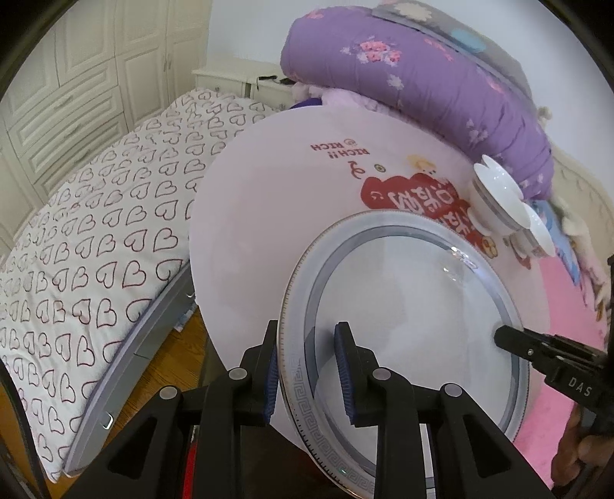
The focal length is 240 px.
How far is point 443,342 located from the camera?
150 millimetres

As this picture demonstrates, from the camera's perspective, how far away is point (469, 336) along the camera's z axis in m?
0.154

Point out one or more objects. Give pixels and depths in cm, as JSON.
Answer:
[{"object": "plate", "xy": [407, 338], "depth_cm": 14.7}]

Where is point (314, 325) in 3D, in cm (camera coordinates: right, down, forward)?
(0.5, 3.0, 11.9)

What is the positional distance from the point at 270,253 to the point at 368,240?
0.088 m

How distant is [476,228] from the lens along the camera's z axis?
0.306 m

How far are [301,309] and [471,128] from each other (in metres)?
0.606

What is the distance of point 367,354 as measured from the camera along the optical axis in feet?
0.296

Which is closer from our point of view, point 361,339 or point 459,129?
point 361,339

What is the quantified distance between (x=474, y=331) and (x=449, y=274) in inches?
2.04

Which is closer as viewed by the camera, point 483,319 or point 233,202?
point 483,319

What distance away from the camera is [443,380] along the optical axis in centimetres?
13.4

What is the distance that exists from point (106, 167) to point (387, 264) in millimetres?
1058

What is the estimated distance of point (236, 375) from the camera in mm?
75

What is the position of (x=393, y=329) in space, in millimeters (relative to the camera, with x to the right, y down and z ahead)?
(58, 41, 147)

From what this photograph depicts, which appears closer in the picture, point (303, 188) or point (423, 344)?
point (423, 344)

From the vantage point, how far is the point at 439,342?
14.9cm

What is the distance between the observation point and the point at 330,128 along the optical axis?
0.322 m
